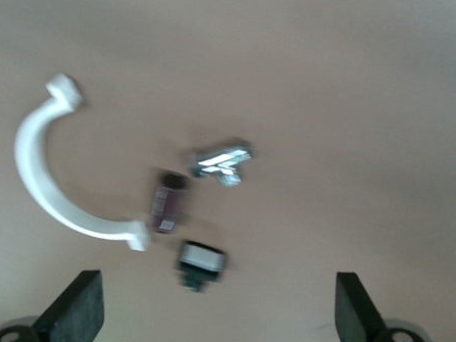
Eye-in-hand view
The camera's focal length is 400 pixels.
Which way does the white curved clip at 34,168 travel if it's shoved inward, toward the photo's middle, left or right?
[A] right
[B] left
A
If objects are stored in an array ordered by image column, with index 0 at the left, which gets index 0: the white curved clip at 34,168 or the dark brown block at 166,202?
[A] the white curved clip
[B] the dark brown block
A
